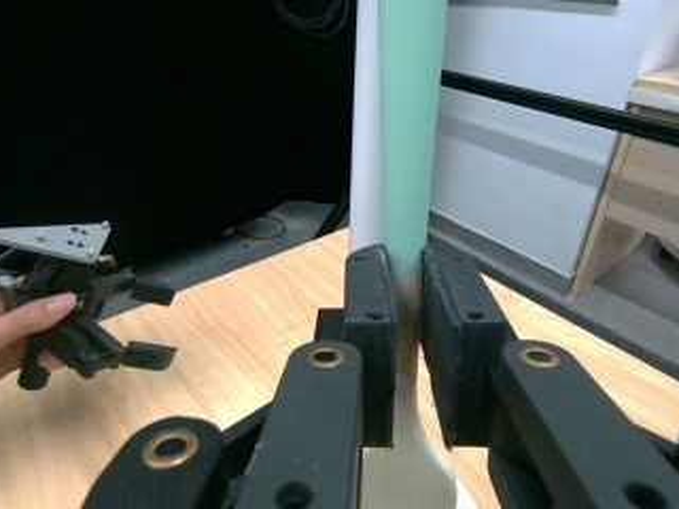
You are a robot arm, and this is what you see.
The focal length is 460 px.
Estimate depth: pixel (332, 399). (in mm) A rough figure will do. Don't use digits. -> sixty millimetres
Estimate the distance from the camera to pixel (660, 234). (in mm) A rough figure will do. Don't use digits. -> one thousand three hundred three millimetres
Quick one: depth of pixel (251, 357), in mm? A rough figure will do. Don't use digits. -> five hundred eighteen millimetres
In three-dimensional space, how far apart are pixel (251, 357) and pixel (673, 64), in mm? A rough figure will do. Don't use digits. -> one thousand five hundred nine millimetres
